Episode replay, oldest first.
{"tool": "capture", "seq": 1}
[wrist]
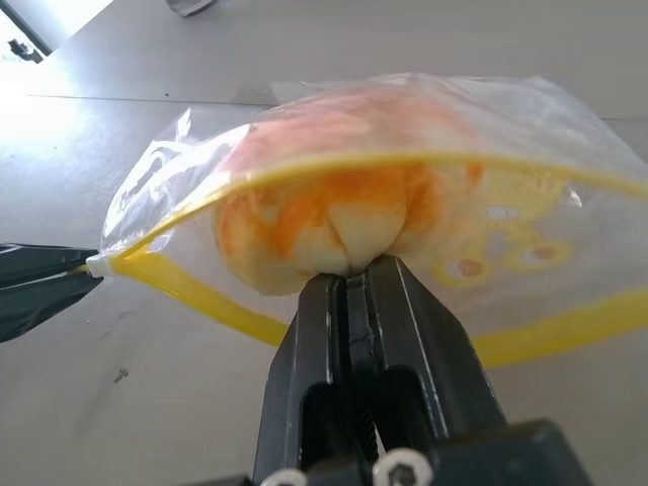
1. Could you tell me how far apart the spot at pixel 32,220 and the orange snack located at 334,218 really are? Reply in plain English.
Estimated: 36.0 centimeters.
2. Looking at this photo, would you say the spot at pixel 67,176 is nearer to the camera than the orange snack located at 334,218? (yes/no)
no
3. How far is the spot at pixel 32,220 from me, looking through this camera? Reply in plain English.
It's 33.9 centimeters away.
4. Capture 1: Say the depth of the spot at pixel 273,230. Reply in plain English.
I'd say 8.6 centimeters.
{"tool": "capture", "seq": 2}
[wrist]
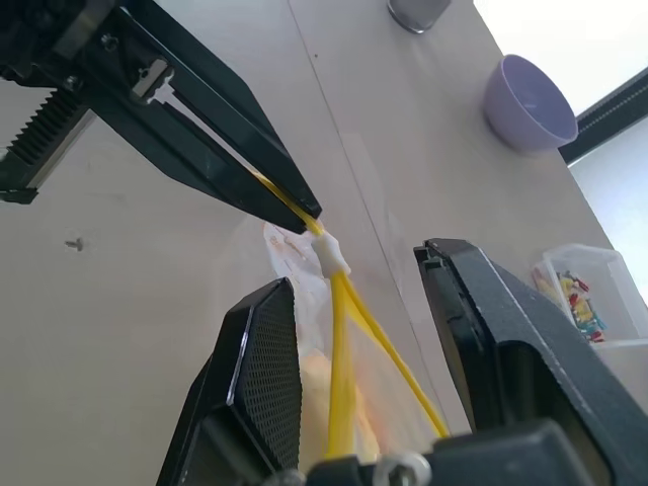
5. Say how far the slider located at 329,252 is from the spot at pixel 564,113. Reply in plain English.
I'd say 57.7 centimeters.
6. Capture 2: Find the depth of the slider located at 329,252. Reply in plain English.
Estimated at 12.3 centimeters.
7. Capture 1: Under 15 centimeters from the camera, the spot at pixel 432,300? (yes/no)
yes
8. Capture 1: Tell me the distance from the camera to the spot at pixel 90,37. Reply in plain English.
The camera is 63.8 centimeters from the spot at pixel 90,37.
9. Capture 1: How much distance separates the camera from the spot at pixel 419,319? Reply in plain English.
I'd estimate 6.6 centimeters.
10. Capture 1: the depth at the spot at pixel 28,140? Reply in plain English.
45.8 centimeters from the camera.
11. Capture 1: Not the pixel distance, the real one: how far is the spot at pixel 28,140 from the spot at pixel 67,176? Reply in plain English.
The distance is about 14.9 centimeters.
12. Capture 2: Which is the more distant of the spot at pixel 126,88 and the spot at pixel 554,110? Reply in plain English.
The spot at pixel 554,110, by depth.
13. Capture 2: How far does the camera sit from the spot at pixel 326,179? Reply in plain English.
About 32.8 centimeters.
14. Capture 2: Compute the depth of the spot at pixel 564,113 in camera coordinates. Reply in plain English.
55.4 centimeters or so.
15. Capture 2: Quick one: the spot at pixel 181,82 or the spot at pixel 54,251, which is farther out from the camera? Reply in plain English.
The spot at pixel 54,251, it's more distant.
